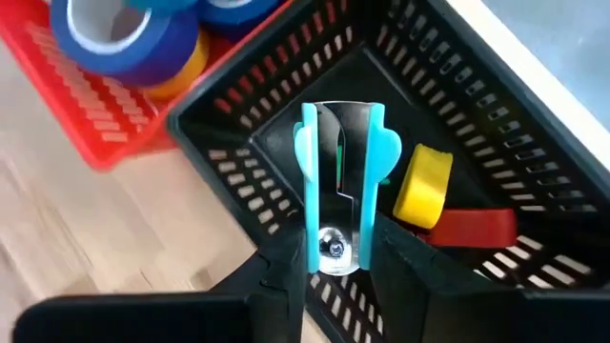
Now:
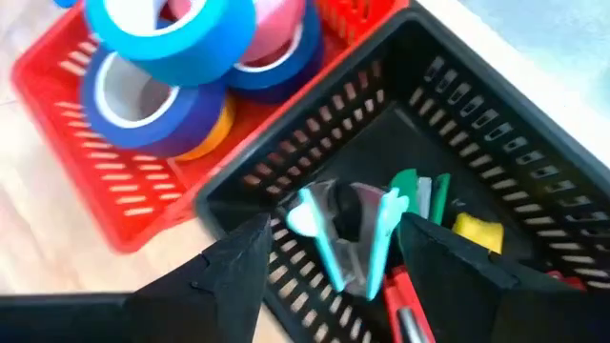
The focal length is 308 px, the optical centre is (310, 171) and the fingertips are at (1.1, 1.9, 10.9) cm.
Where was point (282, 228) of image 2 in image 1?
[252, 157]
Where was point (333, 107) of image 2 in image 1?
[302, 37]
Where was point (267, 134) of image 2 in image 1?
[237, 57]
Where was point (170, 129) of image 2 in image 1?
[142, 55]
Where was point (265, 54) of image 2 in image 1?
out of view
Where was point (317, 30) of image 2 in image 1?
out of view
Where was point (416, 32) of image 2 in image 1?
out of view
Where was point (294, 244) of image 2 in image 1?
[263, 173]
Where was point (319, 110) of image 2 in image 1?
[289, 37]
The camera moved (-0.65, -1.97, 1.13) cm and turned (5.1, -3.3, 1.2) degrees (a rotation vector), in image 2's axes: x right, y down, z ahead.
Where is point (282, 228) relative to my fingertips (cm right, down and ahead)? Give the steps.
Same point in image 1: (252, 157)
Lens distortion: small
With the camera's turn undone = (252, 157) rotated by (-5.1, 3.3, -1.2) degrees = (270, 185)
Parallax in y = 185 - 228 = -43 px
Pixels from centre = 185 - 171 = 14 px
Depth = (focal length * move down - pixels from centre * move ahead) / parallax = (308 * (-1.97) - 14 * 1.13) / (-43) = (-606.76 - 15.82) / (-43) = -622.58 / (-43) = 14.5 cm
Right of the camera = (x - centre x) * depth / focal length = (282 - 310) * 14.5 / 308 = -1.3 cm
Down from the camera = (y - centre y) * depth / focal length = (228 - 171) * 14.5 / 308 = 2.7 cm
From the fingertips = (right, down, depth) - fingertips = (-1.3, 2.7, 14.5) - (1.1, 1.9, 10.9) = (-2.4, 0.8, 3.6) cm
Between the fingers? no
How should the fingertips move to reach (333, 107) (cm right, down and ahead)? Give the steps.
Same point in image 1: (302, 37)
Lens distortion: small
With the camera's turn undone = (302, 37) rotated by (-5.1, 3.3, -1.2) degrees = (317, 68)
Parallax in y = 68 - 107 = -39 px
Pixels from centre = 68 - 171 = -103 px
Depth = (focal length * move down - pixels from centre * move ahead) / parallax = (308 * (-1.97) - (-103) * 1.13) / (-39) = (-606.76 - (-116.39)) / (-39) = -490.37 / (-39) = 12.6 cm
Right of the camera = (x - centre x) * depth / focal length = (333 - 310) * 12.6 / 308 = 0.9 cm
Down from the camera = (y - centre y) * depth / focal length = (107 - 171) * 12.6 / 308 = -2.6 cm
From the fingertips = (right, down, depth) - fingertips = (0.9, -2.6, 12.6) - (1.1, 1.9, 10.9) = (-0.2, -4.5, 1.7) cm
Between the fingers? no
